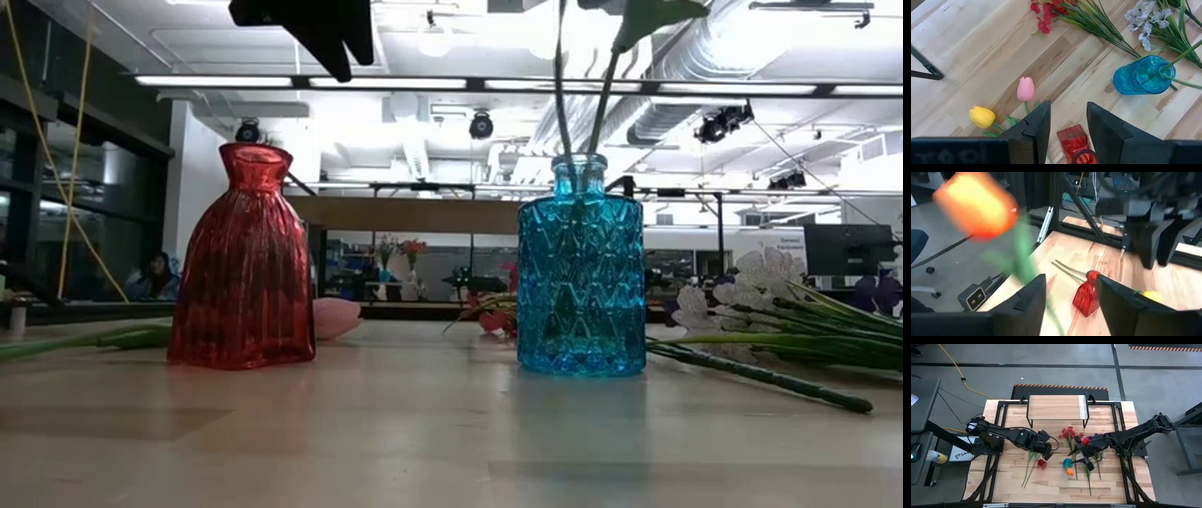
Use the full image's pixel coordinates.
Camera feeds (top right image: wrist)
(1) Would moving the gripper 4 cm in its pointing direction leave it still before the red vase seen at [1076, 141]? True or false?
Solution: true
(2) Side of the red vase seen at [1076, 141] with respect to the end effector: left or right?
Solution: right
